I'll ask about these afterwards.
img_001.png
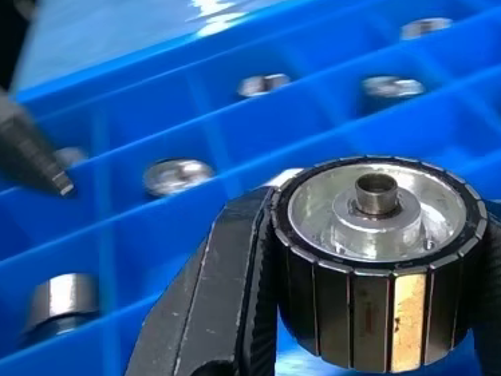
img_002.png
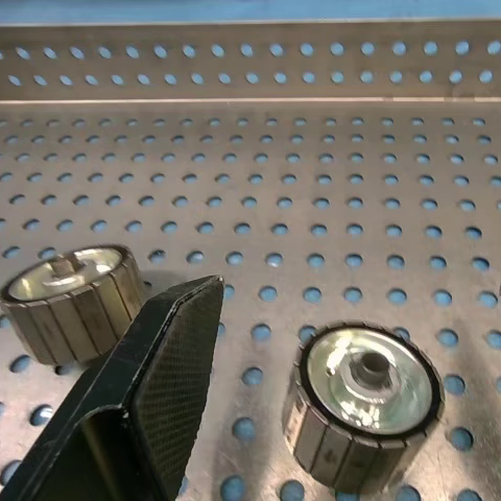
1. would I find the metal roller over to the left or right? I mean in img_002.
right
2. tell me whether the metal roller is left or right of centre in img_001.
right
